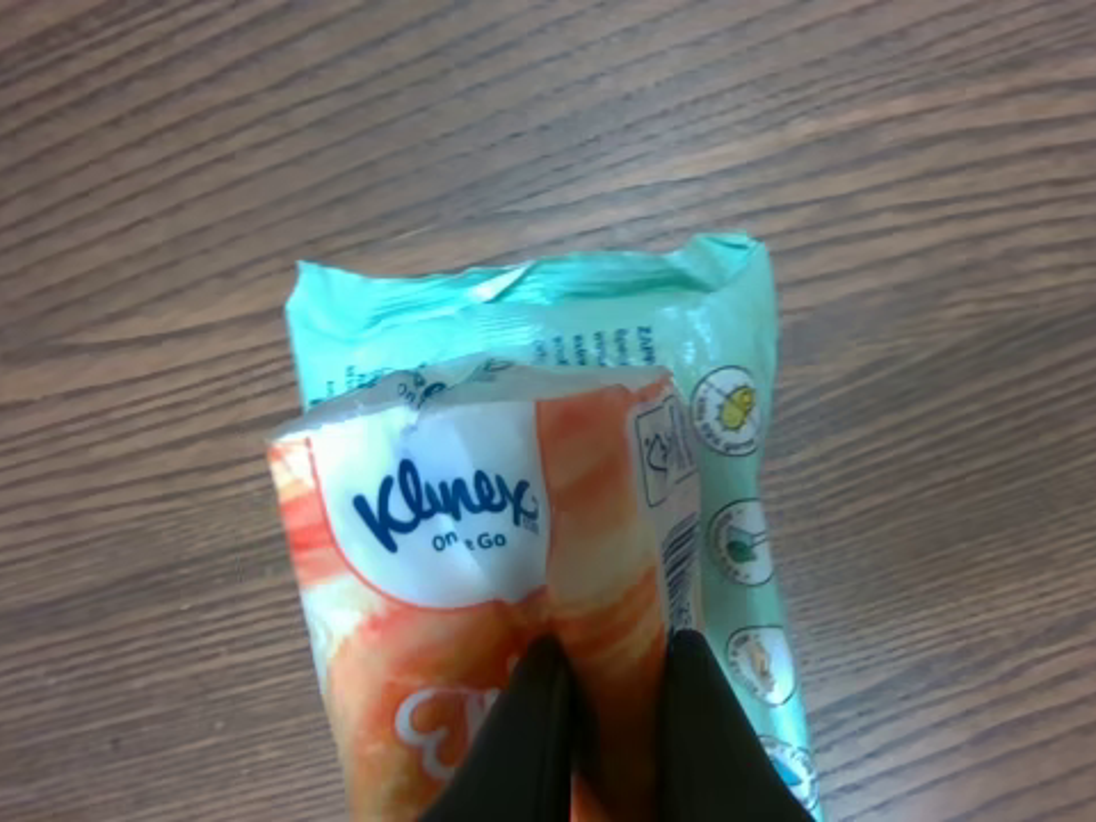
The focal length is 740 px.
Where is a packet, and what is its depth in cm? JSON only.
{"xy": [487, 482], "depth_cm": 8.3}
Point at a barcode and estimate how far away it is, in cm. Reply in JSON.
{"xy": [679, 549], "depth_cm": 9.4}
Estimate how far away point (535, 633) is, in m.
0.085
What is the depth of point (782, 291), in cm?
21.5
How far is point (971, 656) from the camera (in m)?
0.221
